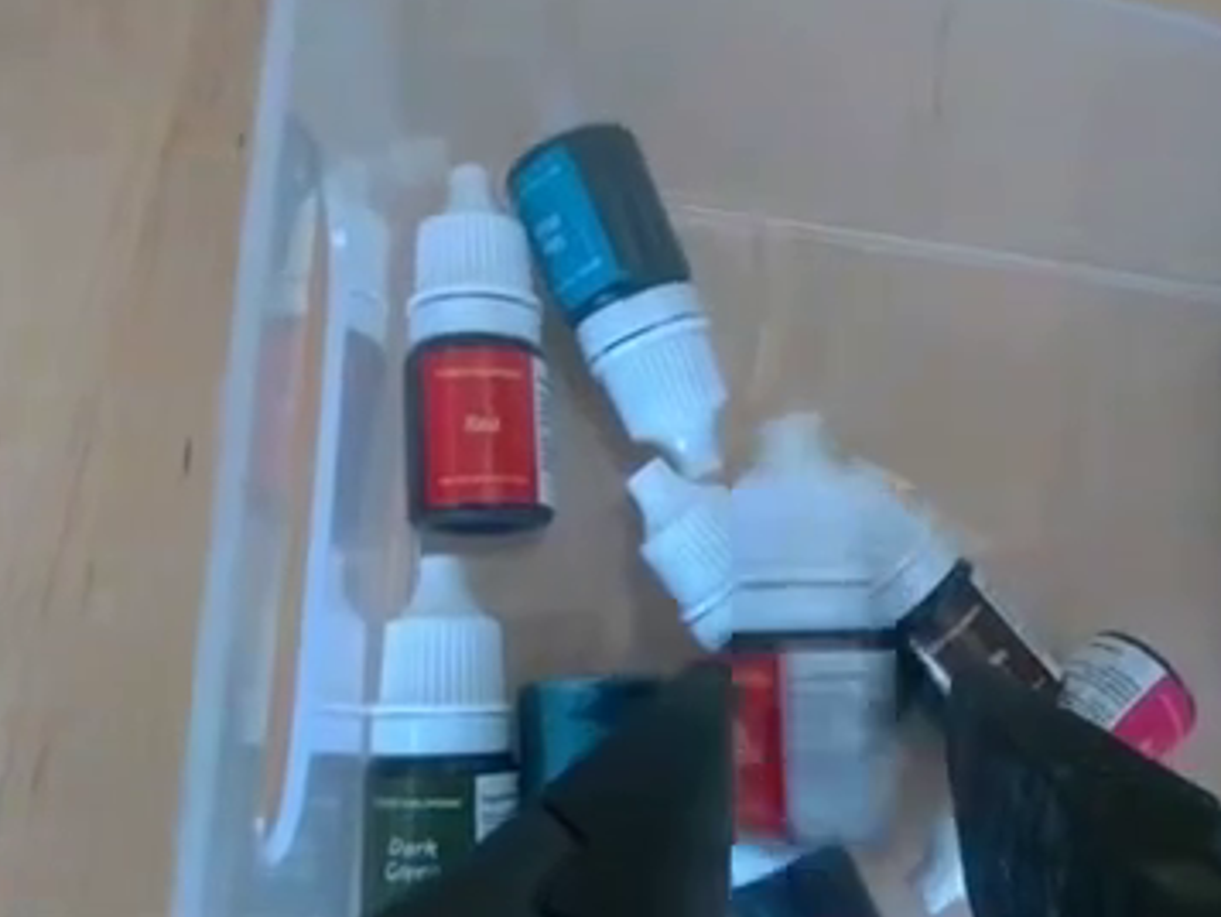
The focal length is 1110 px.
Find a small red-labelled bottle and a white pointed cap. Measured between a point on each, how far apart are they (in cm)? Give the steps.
Small red-labelled bottle: at (477, 367), depth ≈ 13.8 cm
White pointed cap: at (439, 699), depth ≈ 13.2 cm
Gap across the image ≈ 4.1 cm
Depth gap = 13.8 - 13.2 = 0.6 cm
Distance = sqrt(gap across the image^2 + depth gap^2) = sqrt(4.1^2 + 0.6^2) = 4.1 cm
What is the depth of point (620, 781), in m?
0.08
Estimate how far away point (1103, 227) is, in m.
0.19
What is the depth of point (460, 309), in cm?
14.1
